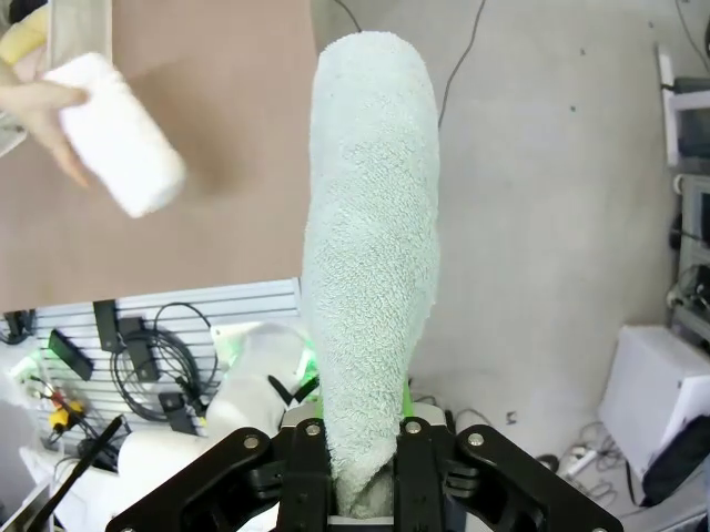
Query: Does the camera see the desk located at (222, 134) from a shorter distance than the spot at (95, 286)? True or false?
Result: true
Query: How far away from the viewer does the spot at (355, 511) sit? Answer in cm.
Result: That's 9.3 cm.
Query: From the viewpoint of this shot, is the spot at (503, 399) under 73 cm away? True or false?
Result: false
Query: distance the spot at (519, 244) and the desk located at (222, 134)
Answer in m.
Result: I'd say 1.218 m.
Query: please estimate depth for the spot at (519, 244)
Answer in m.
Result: 1.429 m or so.
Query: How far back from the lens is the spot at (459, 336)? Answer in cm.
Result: Roughly 155.2 cm.
